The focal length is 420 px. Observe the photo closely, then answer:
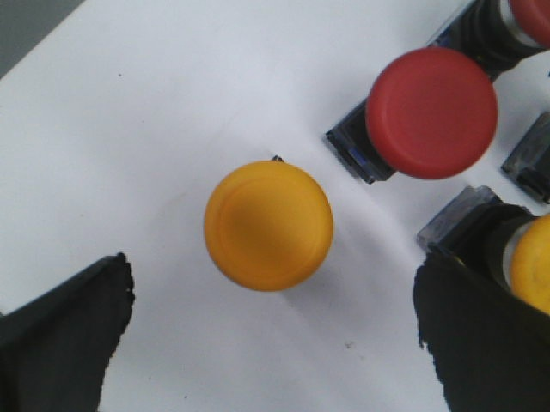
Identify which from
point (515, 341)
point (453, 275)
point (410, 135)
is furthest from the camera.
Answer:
point (410, 135)

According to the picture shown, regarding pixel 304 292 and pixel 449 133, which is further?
pixel 304 292

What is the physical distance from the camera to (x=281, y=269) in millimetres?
122

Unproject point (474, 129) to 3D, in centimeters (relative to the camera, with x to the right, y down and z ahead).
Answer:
(5.8, -1.7, 12.3)

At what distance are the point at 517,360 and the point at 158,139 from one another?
0.164m

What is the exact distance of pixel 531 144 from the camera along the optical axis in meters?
0.190

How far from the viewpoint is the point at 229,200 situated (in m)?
0.122

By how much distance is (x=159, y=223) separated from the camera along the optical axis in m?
0.195

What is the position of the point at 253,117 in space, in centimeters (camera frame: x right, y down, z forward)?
(-1.0, -3.2, 19.5)

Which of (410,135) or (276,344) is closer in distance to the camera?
(410,135)

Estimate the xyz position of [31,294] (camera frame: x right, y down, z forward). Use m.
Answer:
(-0.111, 0.049, 0.194)

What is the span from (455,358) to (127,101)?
0.166 m

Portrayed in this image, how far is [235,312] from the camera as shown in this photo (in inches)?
7.76

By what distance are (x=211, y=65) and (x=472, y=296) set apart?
15.1cm

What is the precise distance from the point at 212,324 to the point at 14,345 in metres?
0.141

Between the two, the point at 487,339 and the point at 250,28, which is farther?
the point at 250,28

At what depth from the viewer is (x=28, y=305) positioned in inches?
3.01

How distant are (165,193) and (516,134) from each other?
16.7 cm

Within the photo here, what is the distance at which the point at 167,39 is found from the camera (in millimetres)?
193

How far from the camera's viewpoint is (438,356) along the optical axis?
3.83 inches

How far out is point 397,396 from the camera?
201 mm

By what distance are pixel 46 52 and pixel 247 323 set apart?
0.154m

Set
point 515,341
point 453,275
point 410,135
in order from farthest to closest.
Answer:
point 410,135 → point 453,275 → point 515,341
